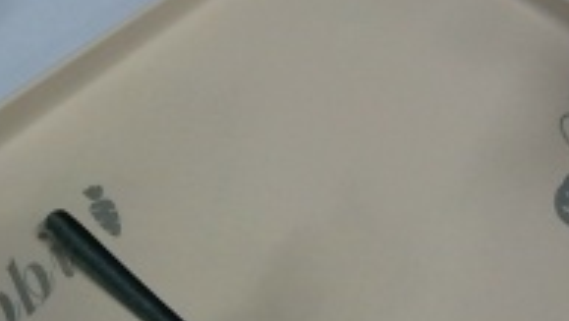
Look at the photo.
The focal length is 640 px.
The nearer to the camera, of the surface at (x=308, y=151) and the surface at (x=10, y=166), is the surface at (x=10, y=166).
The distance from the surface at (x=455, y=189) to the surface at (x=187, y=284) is 0.117 m.
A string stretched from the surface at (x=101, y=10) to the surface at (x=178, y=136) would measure 0.071 m.
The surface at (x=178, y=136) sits 0.232 m from the camera.
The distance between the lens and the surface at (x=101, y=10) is 0.262 m.
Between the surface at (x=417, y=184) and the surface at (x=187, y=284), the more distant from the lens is the surface at (x=417, y=184).
